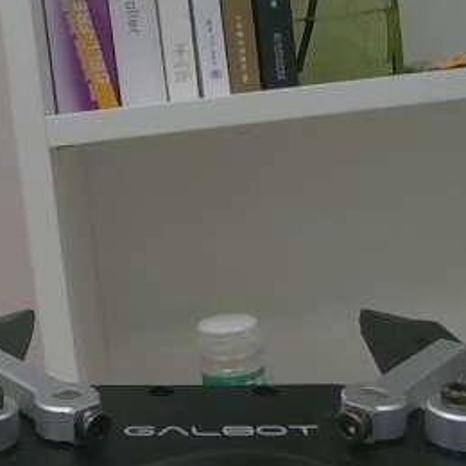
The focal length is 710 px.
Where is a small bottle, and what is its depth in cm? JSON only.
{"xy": [228, 339], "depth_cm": 43.7}
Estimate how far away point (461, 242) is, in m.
0.67
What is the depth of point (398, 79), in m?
0.41
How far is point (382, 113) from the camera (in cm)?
65.7
